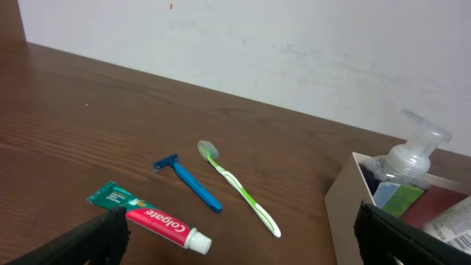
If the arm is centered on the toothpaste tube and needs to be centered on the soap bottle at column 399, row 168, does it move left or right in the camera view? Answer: right
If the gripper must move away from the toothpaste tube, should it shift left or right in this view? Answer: right
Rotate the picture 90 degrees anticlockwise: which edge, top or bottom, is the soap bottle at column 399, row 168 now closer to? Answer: top
